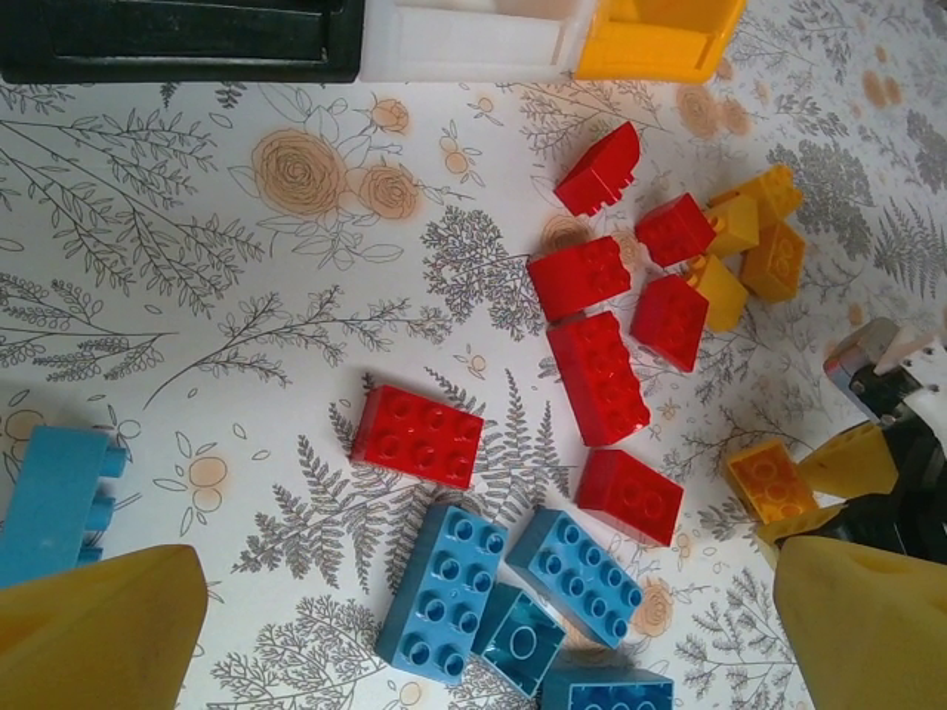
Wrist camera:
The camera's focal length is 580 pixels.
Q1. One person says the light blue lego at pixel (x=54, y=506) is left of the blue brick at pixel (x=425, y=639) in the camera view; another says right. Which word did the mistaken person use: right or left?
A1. Right

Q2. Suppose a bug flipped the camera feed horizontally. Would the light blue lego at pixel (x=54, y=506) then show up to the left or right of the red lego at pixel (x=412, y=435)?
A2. Right

